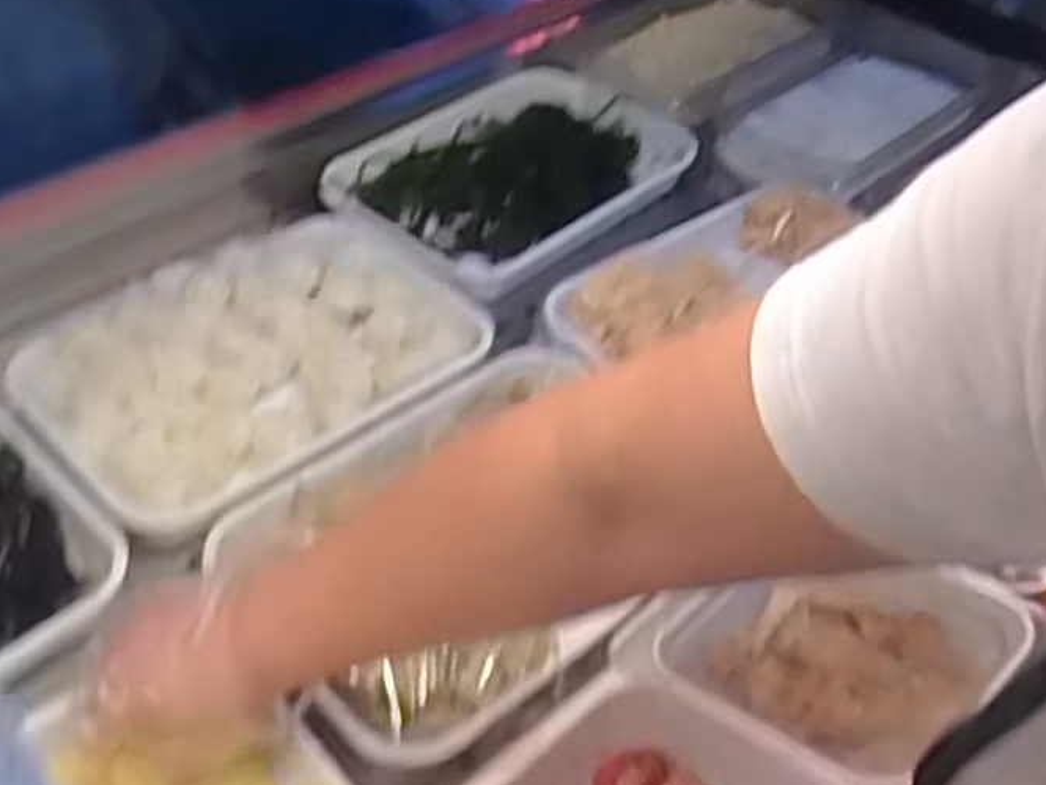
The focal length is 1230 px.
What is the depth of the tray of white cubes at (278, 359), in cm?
83.5
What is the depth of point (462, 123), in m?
1.000
